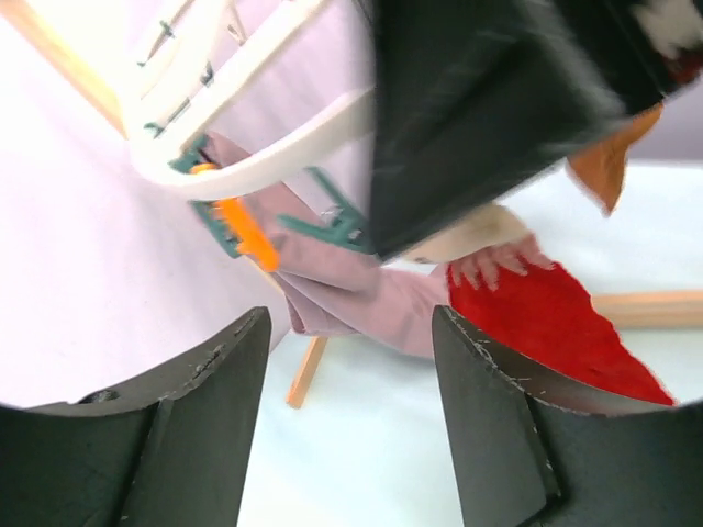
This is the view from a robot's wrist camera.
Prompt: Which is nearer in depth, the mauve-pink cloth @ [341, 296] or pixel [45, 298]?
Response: mauve-pink cloth @ [341, 296]

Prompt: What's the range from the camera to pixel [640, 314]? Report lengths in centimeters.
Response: 44.0

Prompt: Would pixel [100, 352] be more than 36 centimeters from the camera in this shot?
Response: yes

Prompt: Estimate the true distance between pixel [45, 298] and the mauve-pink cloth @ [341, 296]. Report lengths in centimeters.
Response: 37.4

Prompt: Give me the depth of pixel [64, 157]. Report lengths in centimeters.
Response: 50.5

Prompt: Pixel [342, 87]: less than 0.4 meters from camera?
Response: no

